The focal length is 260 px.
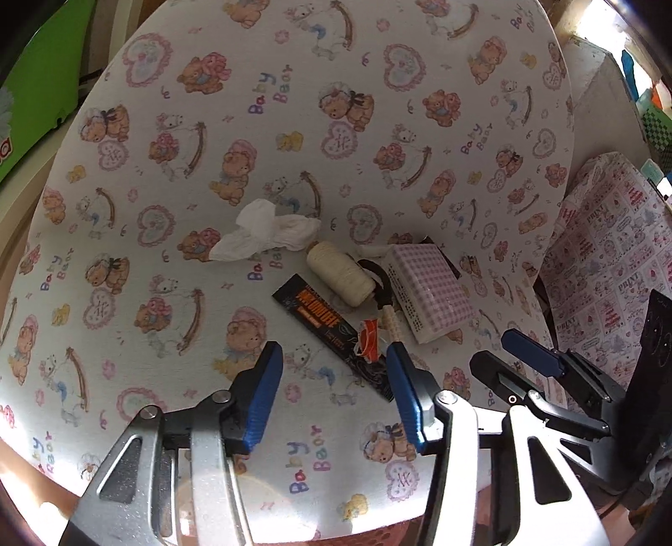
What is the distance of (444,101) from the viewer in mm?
146

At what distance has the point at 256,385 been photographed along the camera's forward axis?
8.2 cm

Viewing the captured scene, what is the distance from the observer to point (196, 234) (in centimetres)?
16.6

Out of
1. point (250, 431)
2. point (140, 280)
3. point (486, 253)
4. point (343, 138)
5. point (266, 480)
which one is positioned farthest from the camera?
point (486, 253)

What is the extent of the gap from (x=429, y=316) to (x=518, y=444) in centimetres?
12.2

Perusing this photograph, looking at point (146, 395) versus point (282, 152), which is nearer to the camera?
point (146, 395)

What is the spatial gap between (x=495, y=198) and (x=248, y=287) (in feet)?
0.84

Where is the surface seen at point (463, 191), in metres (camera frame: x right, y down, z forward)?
(0.123, -0.085, 0.213)

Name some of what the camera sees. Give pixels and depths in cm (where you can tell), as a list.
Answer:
- cream thread spool [340,273]
- checked napkin pack [429,290]: 17.6 cm
- bear-print tablecloth [168,126]: 12.5 cm

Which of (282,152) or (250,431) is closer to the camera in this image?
(250,431)

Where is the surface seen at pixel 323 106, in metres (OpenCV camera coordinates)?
(-0.007, -0.117, 0.145)

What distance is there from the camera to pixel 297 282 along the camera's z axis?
0.543 feet

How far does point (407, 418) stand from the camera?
0.08 meters

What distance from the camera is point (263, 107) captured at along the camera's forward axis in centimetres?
13.9

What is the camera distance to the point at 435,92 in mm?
140

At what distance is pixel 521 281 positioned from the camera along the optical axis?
0.31m

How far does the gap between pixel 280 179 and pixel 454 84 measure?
153mm

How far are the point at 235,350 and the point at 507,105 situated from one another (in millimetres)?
278
